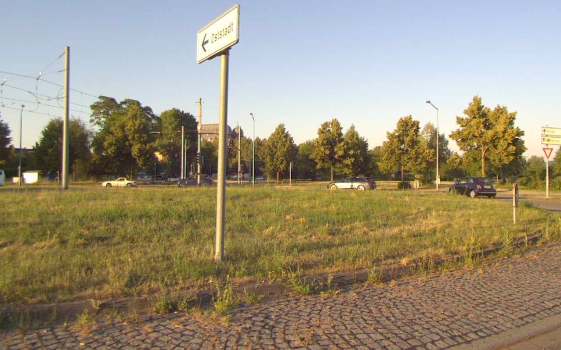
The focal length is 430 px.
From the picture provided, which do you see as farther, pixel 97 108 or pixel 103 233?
pixel 97 108

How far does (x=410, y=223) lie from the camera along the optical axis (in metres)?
9.42

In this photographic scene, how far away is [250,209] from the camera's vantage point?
37.1 ft

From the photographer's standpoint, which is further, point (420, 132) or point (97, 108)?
point (97, 108)

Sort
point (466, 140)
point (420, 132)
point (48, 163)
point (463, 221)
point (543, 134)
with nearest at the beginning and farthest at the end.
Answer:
point (463, 221) → point (543, 134) → point (466, 140) → point (420, 132) → point (48, 163)

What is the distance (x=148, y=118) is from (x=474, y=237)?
6876 cm

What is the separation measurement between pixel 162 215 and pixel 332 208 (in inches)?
178

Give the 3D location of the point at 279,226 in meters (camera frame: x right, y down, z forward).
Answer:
(-0.03, 0.95, 8.28)

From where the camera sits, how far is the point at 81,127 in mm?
72646

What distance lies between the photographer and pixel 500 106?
48.9 m

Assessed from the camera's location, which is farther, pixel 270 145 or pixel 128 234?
pixel 270 145

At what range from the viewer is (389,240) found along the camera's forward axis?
23.7ft

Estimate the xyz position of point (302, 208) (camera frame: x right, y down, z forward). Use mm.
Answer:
(554, 850, 11292)

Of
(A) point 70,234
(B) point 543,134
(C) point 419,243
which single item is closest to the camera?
(A) point 70,234

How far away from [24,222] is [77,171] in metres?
72.9

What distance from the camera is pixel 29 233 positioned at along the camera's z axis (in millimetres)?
6858

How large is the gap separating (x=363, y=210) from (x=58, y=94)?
71.8 ft

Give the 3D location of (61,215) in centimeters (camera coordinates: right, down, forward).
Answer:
(-470, 83, 919)

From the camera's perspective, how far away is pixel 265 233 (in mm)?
7675

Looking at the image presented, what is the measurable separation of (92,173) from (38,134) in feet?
35.8

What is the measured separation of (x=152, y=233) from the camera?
7.34 m

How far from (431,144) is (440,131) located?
2.20m

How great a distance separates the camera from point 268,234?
7795 millimetres
